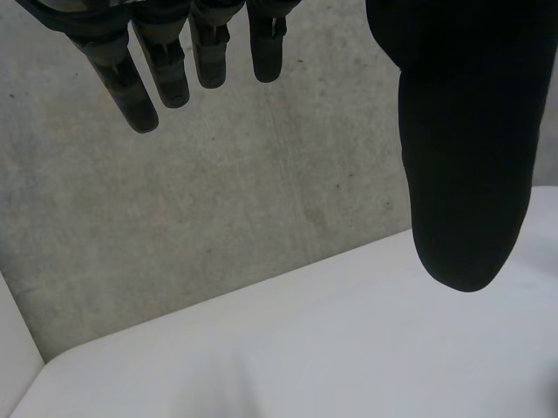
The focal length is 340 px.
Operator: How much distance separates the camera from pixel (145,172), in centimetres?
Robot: Somewhere near 65.1 cm.
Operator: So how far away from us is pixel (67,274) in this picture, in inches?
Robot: 25.4 in.
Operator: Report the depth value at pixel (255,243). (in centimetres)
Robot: Approximately 73.3 cm.
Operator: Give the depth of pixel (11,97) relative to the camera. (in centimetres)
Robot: That's 57.4 cm.
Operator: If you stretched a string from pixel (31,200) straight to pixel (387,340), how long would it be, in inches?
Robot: 25.1 in or so.
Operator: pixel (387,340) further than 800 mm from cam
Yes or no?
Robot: No
